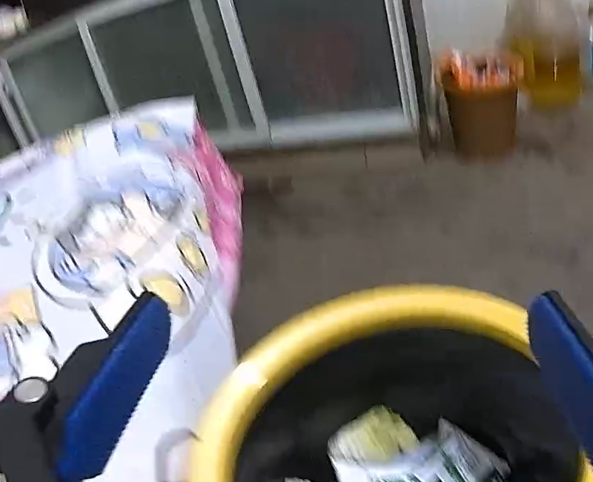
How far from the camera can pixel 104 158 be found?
23.73 inches

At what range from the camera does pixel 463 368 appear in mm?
352

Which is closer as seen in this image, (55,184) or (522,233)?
(55,184)

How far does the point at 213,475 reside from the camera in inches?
10.95

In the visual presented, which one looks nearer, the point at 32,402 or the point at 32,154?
the point at 32,402

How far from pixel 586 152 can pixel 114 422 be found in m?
1.425

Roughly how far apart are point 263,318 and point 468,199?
62.2 cm

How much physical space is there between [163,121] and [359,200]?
2.384 ft

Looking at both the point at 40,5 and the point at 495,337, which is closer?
the point at 495,337

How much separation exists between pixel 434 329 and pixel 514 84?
102.4cm

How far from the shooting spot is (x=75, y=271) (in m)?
0.408

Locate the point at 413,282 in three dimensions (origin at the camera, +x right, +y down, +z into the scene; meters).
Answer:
(0.261, 0.099, 1.009)

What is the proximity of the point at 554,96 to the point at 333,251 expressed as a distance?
977 mm

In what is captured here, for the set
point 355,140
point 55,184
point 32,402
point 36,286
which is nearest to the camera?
point 32,402

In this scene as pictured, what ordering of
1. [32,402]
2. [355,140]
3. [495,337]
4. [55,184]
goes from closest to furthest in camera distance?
[32,402], [495,337], [55,184], [355,140]

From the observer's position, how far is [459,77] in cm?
116.3

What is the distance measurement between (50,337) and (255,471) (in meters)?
0.200

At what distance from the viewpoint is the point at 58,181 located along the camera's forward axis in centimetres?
58.6

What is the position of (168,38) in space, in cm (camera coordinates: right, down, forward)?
(-41.7, -61.5, 128.8)

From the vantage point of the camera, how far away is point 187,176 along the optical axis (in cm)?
60.0

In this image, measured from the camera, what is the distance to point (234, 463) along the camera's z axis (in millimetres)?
302

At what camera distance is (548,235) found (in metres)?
0.975

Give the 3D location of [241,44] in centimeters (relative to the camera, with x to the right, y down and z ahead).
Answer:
(-17.2, -56.6, 123.7)
